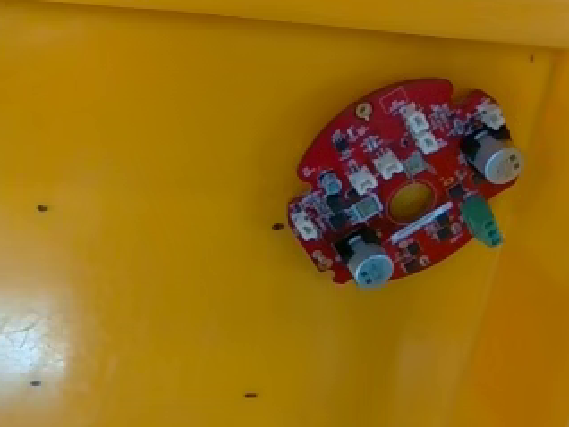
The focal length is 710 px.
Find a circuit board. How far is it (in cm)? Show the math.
Position in the image: (412, 177)
Endpoints: (288, 219), (511, 141)
Size in pixels = √((511 − 288)² + (219 − 141)²) = 236 px
Physical size ≈ 8.8 cm
Distance from the camera = focal length × physical size ÷ size in pixels = 710 × 8.8 ÷ 236 = 26.5 cm
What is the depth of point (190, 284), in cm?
29.4
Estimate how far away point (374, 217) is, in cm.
28.1
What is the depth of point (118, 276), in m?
0.289
